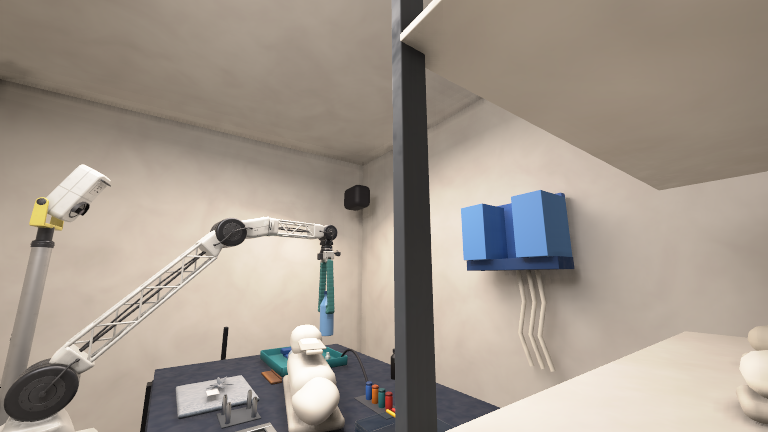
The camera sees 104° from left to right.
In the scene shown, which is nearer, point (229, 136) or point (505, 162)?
point (505, 162)

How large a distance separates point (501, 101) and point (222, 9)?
1.585 metres

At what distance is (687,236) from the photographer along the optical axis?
1.233 m

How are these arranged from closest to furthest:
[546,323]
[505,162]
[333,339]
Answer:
[546,323]
[505,162]
[333,339]

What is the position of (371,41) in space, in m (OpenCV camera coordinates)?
(-0.069, -0.956, 1.653)

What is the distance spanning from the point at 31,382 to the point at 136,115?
2.139 m

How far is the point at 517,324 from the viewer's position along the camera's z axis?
5.839 feet

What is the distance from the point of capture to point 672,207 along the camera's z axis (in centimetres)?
128.0

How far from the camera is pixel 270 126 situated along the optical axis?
258.5 cm

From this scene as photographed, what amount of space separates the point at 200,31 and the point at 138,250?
1.614 meters

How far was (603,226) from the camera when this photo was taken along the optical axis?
147.8cm

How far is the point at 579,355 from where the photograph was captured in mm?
1501

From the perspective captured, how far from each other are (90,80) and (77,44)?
15.15 inches

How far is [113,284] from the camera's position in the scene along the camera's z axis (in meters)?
2.109

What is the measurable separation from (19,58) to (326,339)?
288.9 cm

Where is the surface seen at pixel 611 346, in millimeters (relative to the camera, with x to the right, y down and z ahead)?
(1055, 605, 1399)

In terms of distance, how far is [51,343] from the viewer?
1.899 metres

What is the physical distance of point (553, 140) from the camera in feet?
5.663

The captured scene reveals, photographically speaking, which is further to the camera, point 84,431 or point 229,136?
point 229,136

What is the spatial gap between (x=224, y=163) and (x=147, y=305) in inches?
49.00

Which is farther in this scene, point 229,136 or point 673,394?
point 229,136

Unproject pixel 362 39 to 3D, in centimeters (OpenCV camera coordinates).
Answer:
(-11.7, -95.9, 163.9)

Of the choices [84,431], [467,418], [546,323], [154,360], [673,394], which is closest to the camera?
[673,394]
